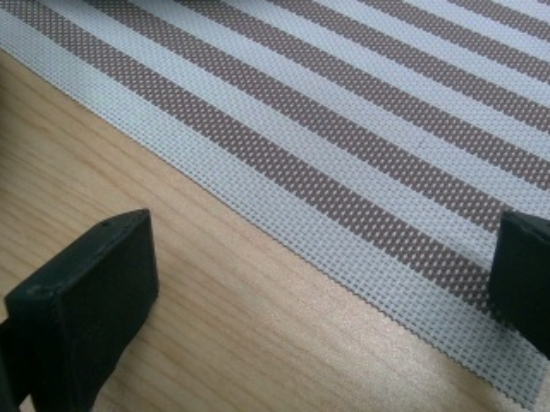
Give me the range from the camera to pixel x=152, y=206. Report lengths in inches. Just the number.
4.4

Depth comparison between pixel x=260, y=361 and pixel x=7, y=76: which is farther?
pixel x=7, y=76

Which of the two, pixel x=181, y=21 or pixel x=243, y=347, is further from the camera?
pixel x=181, y=21

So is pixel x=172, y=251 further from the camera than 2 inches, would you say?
yes

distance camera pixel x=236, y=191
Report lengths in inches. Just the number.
4.4

